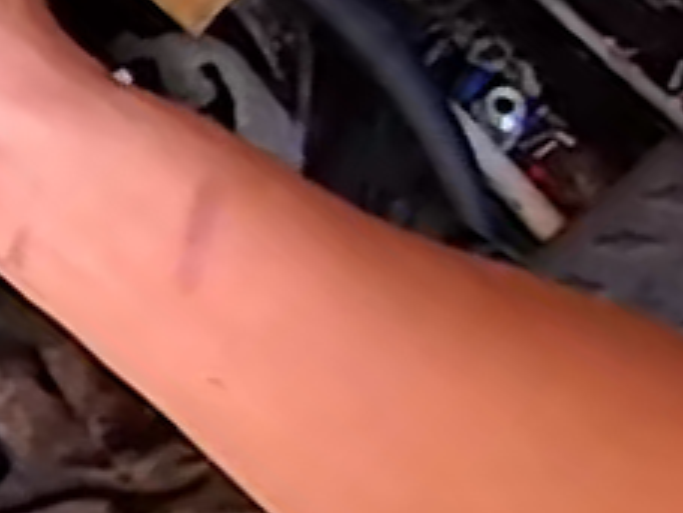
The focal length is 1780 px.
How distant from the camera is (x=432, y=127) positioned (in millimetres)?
1004

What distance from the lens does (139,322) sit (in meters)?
0.47

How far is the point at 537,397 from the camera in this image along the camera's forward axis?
0.46 m

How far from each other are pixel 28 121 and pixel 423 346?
11.6cm

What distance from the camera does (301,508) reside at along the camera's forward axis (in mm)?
483

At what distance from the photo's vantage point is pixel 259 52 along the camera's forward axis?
1.03 metres

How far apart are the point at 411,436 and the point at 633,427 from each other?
0.05 m

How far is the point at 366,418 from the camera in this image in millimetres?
469

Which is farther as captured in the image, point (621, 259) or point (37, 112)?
point (621, 259)

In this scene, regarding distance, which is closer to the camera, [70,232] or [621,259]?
[70,232]

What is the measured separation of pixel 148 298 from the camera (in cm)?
47.0

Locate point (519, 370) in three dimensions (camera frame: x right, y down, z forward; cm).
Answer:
(4.4, 2.8, 46.6)

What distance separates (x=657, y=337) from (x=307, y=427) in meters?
0.09

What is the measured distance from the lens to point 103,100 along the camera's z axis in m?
0.46

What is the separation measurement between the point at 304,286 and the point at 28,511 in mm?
497

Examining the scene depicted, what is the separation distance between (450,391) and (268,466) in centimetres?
5.3

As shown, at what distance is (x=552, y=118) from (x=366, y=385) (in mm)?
628

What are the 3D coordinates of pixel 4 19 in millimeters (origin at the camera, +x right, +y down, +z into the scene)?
(-88, -62, 460)

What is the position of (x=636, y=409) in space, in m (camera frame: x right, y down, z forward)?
(0.072, 0.037, 0.465)

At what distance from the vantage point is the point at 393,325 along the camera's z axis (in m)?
0.47
